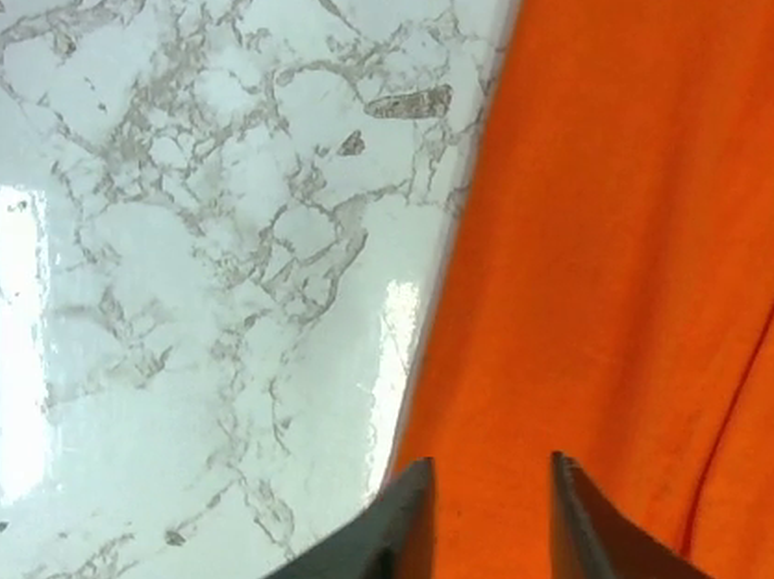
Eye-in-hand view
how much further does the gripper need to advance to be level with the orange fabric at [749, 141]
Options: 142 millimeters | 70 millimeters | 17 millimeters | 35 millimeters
142 millimeters

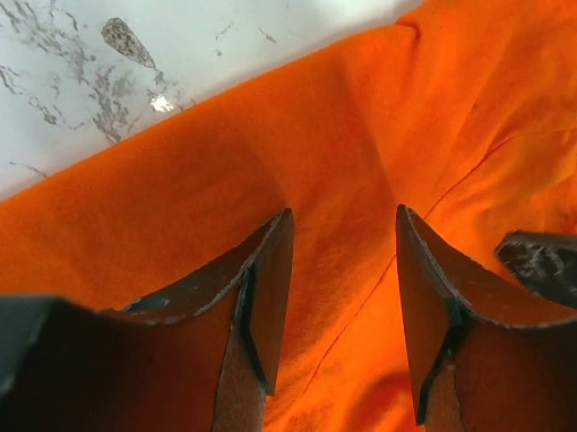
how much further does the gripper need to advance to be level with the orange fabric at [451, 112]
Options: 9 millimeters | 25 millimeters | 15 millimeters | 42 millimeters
42 millimeters

